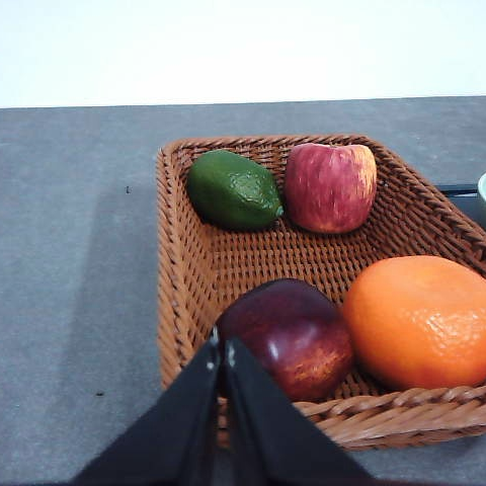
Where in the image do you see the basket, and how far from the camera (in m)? [183, 303], 0.217 m
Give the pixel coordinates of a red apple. [330, 187]
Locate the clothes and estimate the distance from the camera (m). I can't spot any clothes.
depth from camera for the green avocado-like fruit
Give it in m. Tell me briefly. Looks like 0.344 m.
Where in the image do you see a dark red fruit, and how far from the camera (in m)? [288, 338], 0.196 m
